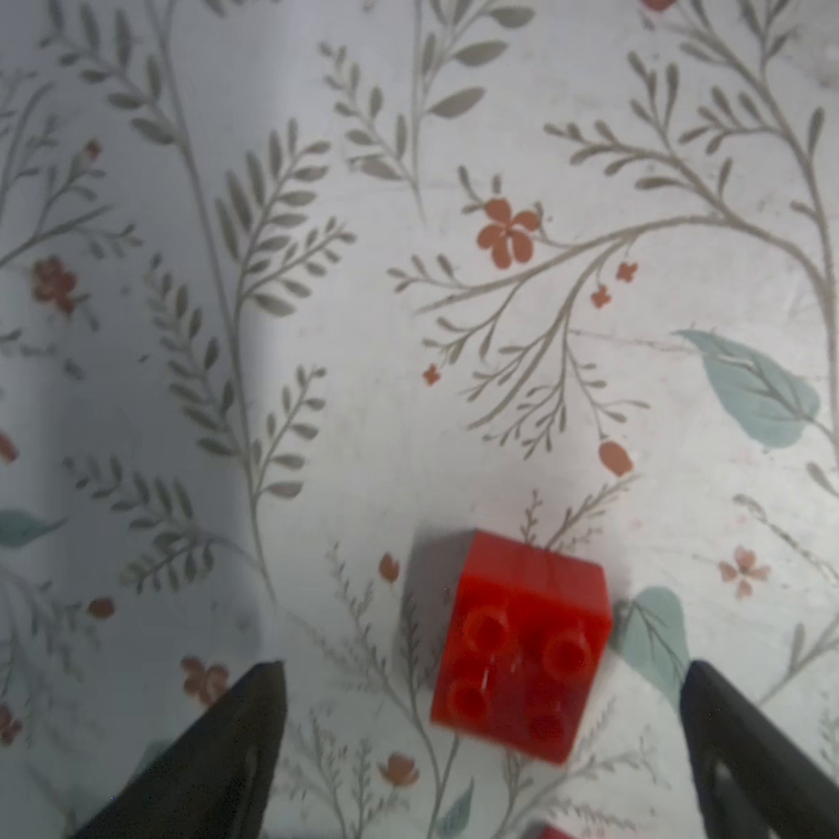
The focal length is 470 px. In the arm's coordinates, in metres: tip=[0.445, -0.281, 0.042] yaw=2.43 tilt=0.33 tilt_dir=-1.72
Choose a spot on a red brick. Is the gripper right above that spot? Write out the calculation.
Red brick: pixel (523, 647)
Where the gripper would land: (479, 677)
Error right in the picture ≈ 0.009 m
Error up in the picture ≈ 0.006 m
Picture right, in the arm's axes = (cos(yaw), sin(yaw)) = (cos(2.43), sin(2.43)) = (-0.757, 0.653)
Picture up, in the arm's axes = (-sin(yaw), cos(yaw)) = (-0.653, -0.757)
Move = error right * picture right + error up * picture up = 0.009 * (-0.757, 0.653) + 0.006 * (-0.653, -0.757) = (-0.011, 0.001) m
Target = tip + move = (0.445, -0.281) + (-0.011, 0.001) = (0.434, -0.280) m
Distance to move = sqrt((-0.011)^2 + 0.001^2) = 0.011 m
Lined up (within 0.02 m)? 0.011 < 0.02, so yes
